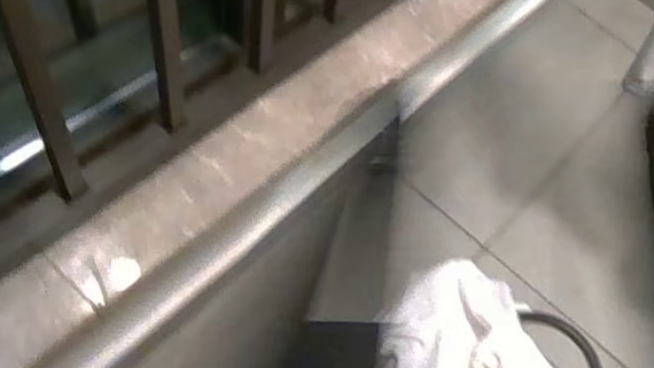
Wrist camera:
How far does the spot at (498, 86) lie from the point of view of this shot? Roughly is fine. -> 1.34 meters.
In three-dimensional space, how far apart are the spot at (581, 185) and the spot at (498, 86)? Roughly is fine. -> 0.24 meters.
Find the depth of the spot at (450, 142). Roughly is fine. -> 1.27 meters.
